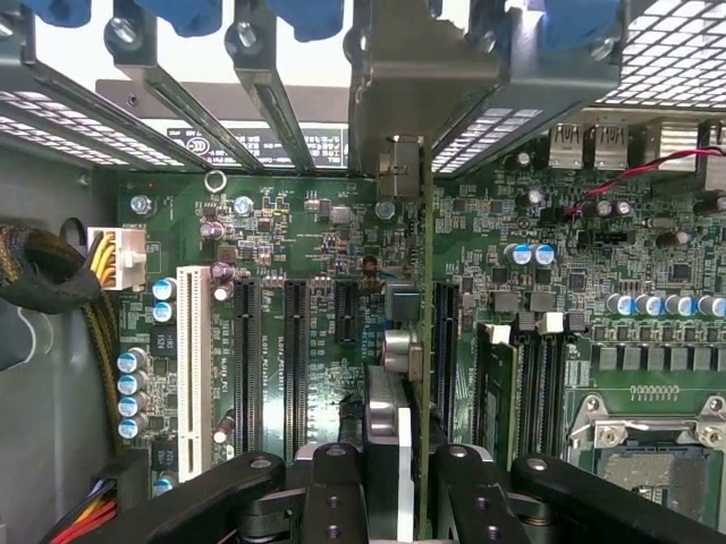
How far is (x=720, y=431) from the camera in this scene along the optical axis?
0.193 metres

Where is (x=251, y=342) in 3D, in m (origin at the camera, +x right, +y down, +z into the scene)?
(-0.046, 0.027, 0.185)

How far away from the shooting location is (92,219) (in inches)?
6.95

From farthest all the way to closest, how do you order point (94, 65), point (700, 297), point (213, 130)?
1. point (700, 297)
2. point (213, 130)
3. point (94, 65)

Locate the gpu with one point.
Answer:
(391, 419)

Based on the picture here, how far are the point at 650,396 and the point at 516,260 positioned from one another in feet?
0.288

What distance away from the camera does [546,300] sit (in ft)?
0.609

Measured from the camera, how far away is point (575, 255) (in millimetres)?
189

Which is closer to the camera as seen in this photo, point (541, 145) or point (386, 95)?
point (386, 95)

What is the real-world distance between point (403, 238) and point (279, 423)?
9.4cm

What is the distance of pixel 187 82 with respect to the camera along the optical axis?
0.086 m

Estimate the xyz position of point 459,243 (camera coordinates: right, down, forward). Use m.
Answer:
(0.041, -0.014, 0.188)

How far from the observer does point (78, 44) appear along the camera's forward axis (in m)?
0.076

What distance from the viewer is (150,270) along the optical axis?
18.3 centimetres

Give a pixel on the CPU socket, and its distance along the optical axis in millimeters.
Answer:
(647, 453), 194 millimeters

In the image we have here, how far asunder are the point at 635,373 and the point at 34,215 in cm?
24.0

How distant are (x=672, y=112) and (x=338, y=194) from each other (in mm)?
122

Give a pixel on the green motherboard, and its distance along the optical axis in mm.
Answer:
(295, 227), 185 mm

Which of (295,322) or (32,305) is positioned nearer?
(32,305)

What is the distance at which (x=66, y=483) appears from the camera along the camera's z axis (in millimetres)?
163
